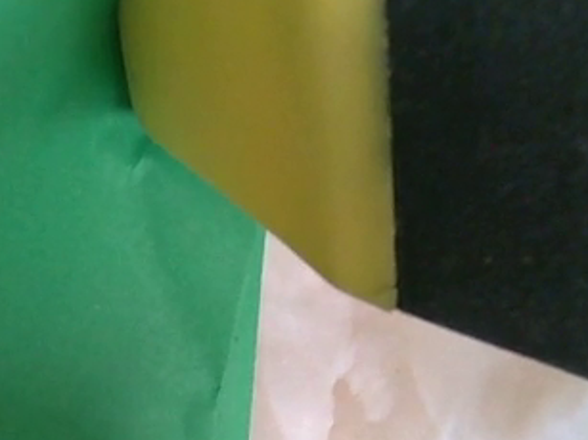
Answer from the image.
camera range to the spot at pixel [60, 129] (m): 0.080
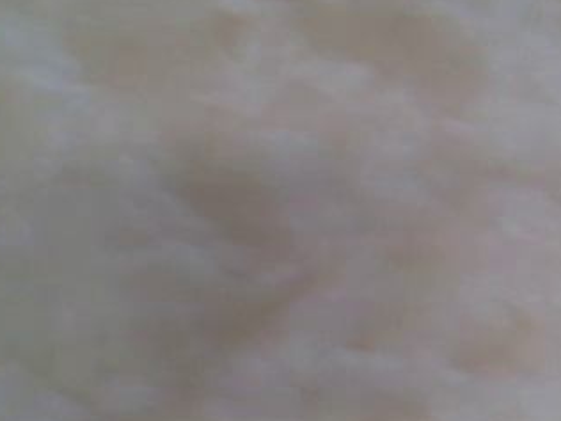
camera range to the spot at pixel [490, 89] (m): 0.276
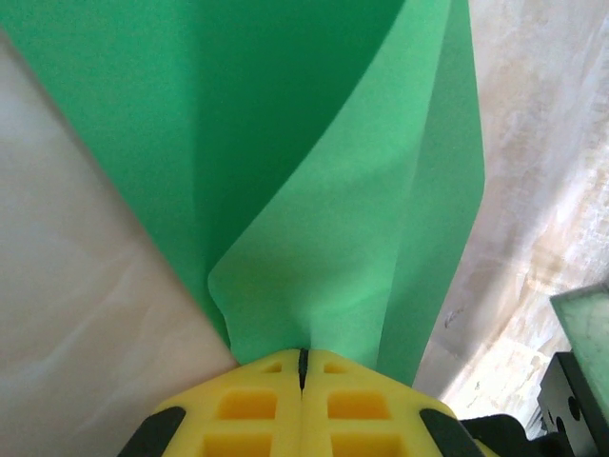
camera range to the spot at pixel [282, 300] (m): 0.083
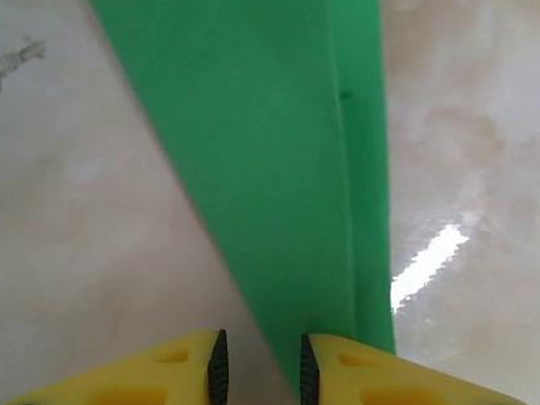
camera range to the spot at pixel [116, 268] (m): 0.097
